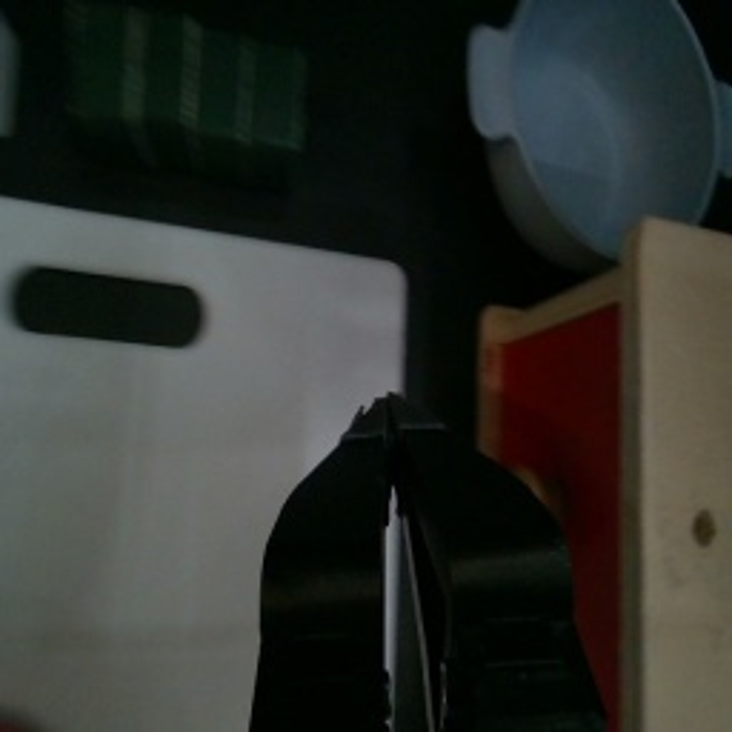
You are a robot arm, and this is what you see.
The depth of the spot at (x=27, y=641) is 0.182 m.
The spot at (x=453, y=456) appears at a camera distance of 0.100 m.
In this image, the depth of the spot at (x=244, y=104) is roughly 0.190 m.
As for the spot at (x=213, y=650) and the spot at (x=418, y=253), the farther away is the spot at (x=418, y=253).
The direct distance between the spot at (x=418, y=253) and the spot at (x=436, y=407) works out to 0.063 m.
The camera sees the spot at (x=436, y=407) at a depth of 0.236 m.
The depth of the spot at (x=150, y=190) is 0.209 m.
